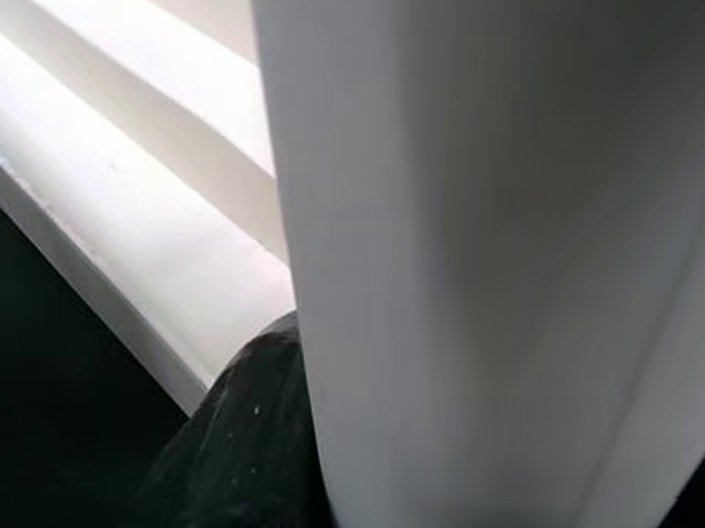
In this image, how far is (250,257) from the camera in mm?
194

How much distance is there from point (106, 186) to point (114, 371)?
0.244 feet

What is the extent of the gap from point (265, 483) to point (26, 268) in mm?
156

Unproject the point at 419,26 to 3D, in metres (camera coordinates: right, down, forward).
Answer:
(0.005, -0.017, 0.046)

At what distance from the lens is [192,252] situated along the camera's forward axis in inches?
7.76

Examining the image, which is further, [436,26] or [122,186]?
[122,186]

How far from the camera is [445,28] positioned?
0.045 m

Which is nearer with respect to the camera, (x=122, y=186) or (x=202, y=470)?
(x=202, y=470)

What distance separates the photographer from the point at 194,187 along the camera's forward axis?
218 millimetres

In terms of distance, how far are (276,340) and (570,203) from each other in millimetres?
37

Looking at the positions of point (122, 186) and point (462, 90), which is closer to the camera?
point (462, 90)

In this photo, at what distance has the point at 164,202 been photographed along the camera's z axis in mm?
213

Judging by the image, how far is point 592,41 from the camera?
4.3 centimetres

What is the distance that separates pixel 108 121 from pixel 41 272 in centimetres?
7.2

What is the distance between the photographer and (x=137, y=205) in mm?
211

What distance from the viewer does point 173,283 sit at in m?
0.187

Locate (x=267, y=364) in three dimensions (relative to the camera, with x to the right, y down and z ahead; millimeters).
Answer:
(-9, 10, 70)
